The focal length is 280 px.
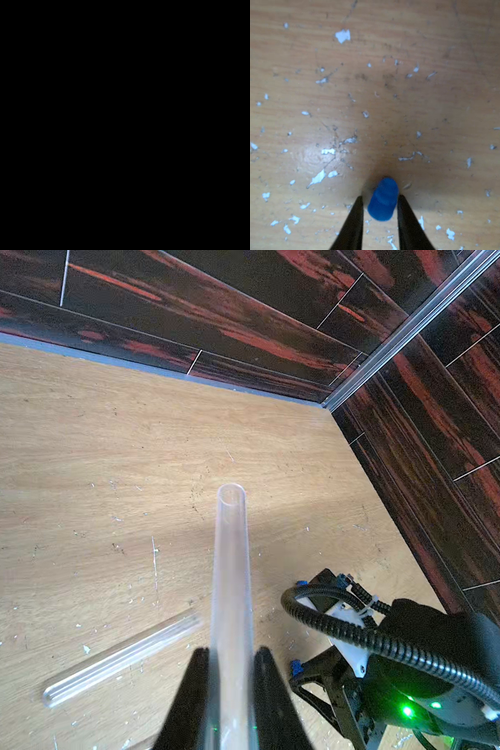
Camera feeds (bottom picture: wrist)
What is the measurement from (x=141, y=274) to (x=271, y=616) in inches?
17.56

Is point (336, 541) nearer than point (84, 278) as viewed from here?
No

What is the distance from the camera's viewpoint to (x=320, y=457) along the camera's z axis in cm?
69.8

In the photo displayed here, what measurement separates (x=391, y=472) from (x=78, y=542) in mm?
765

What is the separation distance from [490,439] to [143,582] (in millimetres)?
757

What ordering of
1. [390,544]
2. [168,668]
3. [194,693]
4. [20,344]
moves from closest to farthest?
[194,693]
[168,668]
[20,344]
[390,544]

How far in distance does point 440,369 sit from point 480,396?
4.04 inches

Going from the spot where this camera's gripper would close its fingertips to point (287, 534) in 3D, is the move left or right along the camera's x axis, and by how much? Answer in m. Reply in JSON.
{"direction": "right", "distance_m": 0.071}

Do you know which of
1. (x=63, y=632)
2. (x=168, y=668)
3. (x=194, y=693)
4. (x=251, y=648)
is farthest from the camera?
(x=168, y=668)

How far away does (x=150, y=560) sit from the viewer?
315 millimetres

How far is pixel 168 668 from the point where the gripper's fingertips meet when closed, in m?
0.22

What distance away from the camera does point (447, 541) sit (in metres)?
0.72

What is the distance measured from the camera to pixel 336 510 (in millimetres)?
626

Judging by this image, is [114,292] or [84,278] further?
[114,292]

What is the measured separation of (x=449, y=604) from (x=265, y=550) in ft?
1.90

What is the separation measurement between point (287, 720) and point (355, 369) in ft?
2.85

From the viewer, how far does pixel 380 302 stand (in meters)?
0.62

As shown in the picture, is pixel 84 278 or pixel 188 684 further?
pixel 84 278

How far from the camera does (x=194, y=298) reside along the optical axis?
1.324 ft

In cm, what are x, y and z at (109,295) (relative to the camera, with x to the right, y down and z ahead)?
(-17.8, -24.2, 34.2)

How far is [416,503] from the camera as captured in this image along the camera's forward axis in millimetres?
761

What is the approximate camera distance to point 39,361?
34.7cm

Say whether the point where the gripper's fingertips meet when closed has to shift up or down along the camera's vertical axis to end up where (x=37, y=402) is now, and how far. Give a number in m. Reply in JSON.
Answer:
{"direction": "up", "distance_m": 0.162}

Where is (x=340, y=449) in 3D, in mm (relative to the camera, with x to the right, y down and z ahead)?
(242, -126, 790)

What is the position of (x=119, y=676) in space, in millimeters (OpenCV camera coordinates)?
(-120, 151, 245)

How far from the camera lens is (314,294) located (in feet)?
1.68

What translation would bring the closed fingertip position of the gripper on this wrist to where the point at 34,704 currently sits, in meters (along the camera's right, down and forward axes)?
(-0.160, 0.098, 0.109)
